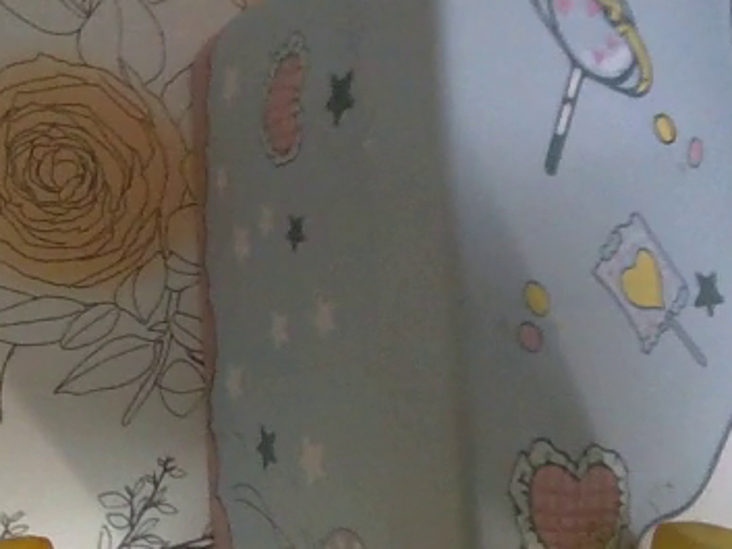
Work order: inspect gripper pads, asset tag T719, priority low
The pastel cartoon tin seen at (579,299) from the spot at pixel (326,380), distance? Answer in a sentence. The pastel cartoon tin seen at (579,299) and the spot at pixel (326,380) are 3.4 cm apart.
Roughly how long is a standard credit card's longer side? It's about 86 mm long.
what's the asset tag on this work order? It's T719.
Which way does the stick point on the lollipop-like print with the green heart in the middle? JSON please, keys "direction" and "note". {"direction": "down and to the right", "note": "the heart is yellow, not green"}
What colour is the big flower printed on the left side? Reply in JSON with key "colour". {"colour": "orange"}
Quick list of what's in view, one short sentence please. There's a pale blue object with printed hearts and stars, a floral-patterned surface beside it, and yellow tips at the bottom corners.
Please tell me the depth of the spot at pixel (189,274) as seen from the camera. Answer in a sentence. The distance from the camera to the spot at pixel (189,274) comes out to 14.4 cm.
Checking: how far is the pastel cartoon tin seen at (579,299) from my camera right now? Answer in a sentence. The range from the camera to the pastel cartoon tin seen at (579,299) is 9.1 cm.
